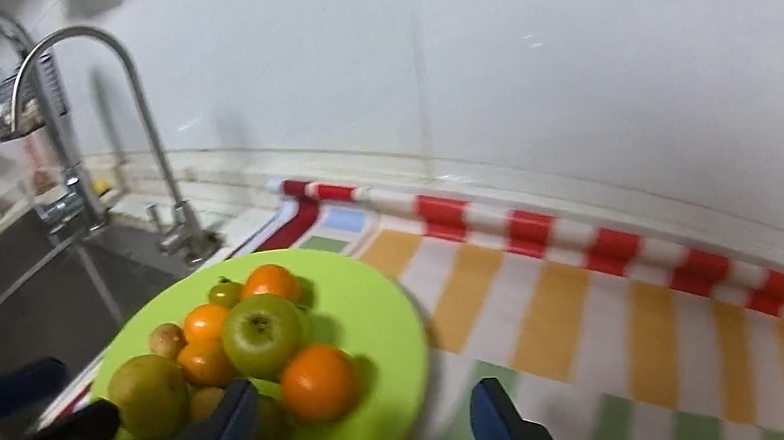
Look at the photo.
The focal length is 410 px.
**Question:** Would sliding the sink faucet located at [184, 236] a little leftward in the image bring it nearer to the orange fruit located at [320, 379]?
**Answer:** No.

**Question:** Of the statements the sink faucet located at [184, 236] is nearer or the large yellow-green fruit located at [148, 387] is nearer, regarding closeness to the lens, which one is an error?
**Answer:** The sink faucet is nearer.

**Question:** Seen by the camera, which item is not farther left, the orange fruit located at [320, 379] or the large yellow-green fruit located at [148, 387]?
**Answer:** The orange fruit.

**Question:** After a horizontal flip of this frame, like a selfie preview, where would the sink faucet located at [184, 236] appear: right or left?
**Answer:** Right.

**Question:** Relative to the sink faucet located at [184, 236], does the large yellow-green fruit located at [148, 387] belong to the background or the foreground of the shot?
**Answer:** The foreground.

